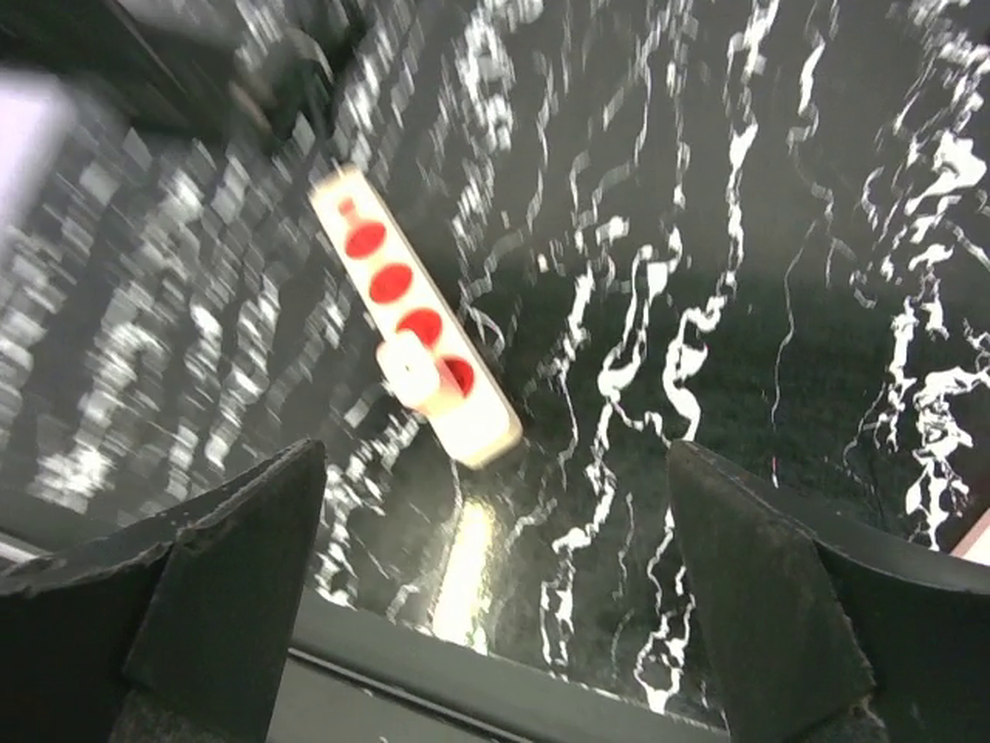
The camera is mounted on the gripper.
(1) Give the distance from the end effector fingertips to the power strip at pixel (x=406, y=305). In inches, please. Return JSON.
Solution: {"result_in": 11.1}
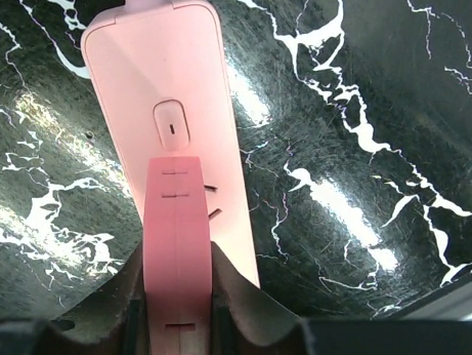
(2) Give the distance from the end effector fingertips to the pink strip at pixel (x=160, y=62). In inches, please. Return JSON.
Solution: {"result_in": 2.6}
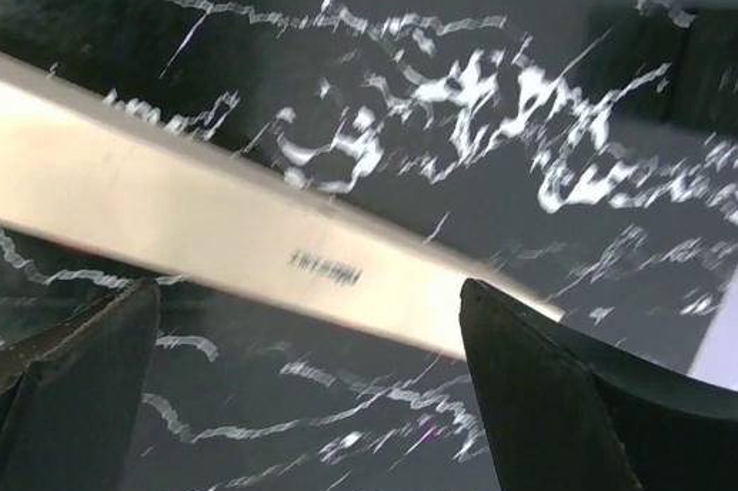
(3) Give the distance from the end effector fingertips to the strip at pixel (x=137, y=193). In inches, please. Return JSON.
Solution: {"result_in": 2.0}
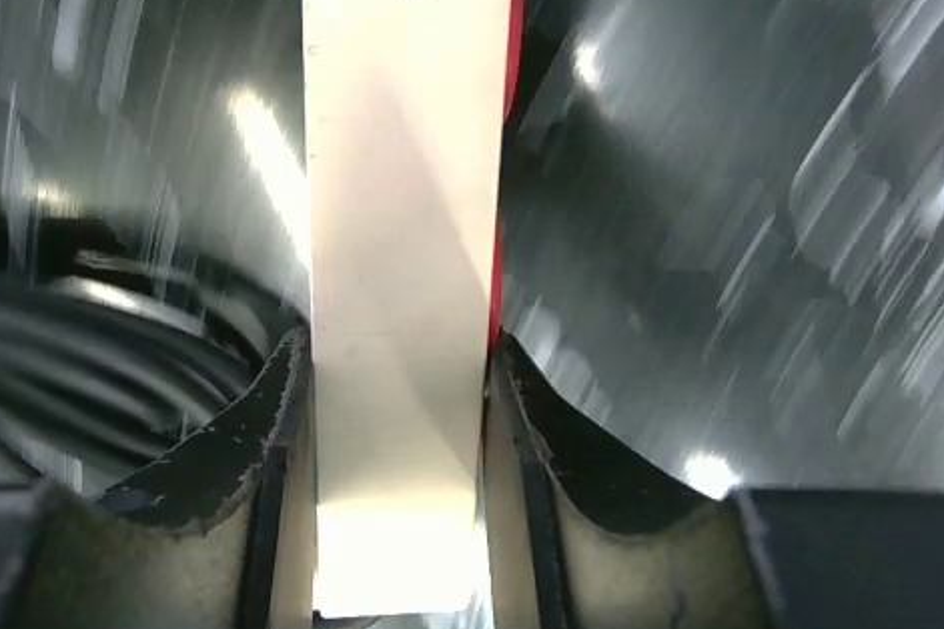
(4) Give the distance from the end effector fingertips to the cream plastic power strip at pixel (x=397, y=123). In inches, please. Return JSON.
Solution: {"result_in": 2.1}
